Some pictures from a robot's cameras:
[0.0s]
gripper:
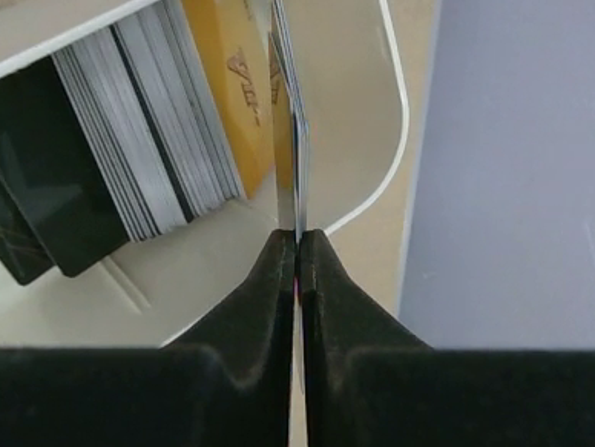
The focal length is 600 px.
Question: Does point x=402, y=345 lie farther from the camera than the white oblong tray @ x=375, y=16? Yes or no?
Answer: no

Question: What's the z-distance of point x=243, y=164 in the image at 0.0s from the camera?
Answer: approximately 22.7 centimeters

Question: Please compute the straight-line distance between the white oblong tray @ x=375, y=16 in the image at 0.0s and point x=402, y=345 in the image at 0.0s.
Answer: approximately 14.6 centimeters

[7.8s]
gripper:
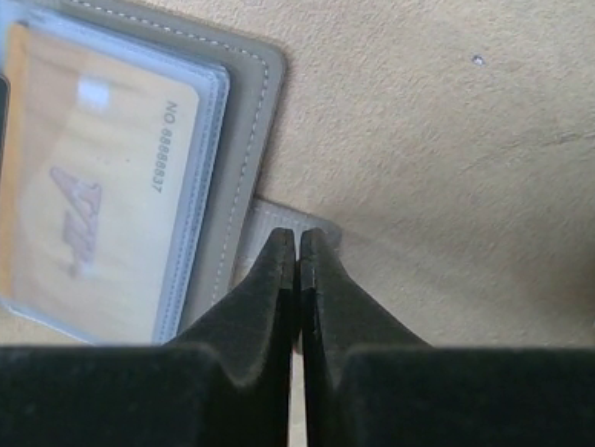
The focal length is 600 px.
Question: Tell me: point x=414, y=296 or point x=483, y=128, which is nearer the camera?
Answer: point x=483, y=128

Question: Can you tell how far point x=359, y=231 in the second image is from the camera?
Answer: approximately 16.3 centimeters

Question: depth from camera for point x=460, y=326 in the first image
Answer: approximately 42.3 centimeters

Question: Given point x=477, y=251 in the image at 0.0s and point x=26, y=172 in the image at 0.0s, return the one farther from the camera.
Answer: point x=477, y=251 in the image at 0.0s

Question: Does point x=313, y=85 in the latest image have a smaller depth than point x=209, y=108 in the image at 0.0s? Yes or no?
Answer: yes

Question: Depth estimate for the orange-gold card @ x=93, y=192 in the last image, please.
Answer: approximately 15.8 centimeters

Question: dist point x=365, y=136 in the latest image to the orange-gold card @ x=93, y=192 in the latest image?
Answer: approximately 7.2 centimeters

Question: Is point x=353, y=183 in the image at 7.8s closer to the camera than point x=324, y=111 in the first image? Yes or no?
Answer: yes

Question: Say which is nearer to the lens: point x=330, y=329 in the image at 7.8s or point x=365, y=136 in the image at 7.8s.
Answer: point x=330, y=329 in the image at 7.8s

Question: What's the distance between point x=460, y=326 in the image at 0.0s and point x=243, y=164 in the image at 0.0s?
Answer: approximately 25.5 centimeters

